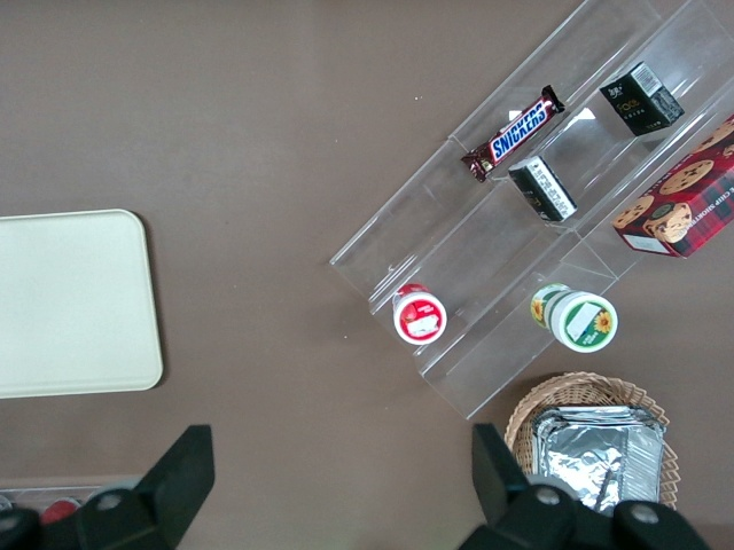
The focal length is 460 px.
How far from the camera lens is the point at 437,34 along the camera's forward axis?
1.901 feet

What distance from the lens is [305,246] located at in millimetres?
622

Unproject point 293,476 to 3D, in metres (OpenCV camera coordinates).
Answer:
(-0.118, 0.300, 0.668)

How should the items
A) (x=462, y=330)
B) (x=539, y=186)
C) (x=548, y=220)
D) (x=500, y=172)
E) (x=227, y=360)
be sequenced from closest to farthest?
1. (x=539, y=186)
2. (x=548, y=220)
3. (x=500, y=172)
4. (x=462, y=330)
5. (x=227, y=360)

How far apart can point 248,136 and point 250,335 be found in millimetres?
270

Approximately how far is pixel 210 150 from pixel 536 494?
1.964 ft

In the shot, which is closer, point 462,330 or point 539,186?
point 539,186

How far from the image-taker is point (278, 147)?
1.970 feet

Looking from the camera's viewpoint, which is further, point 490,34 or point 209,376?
point 209,376

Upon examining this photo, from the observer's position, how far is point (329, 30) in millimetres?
580

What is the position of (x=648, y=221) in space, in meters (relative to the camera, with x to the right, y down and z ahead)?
(0.259, -0.047, 0.432)

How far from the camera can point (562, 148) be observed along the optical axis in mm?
592

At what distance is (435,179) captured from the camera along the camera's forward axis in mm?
601

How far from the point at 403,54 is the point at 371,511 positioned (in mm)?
641

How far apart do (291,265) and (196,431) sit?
0.500 meters

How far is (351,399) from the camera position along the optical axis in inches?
25.72

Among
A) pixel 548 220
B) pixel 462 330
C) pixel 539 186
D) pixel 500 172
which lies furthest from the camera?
pixel 462 330

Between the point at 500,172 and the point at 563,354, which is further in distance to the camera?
the point at 563,354

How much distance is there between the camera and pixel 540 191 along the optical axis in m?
0.431

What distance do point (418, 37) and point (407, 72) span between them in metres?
0.044

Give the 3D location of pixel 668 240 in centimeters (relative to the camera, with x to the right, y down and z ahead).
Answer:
(26.0, -2.8, 40.5)

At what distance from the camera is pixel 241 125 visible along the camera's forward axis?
59.6 centimetres

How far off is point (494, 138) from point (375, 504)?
1.765ft
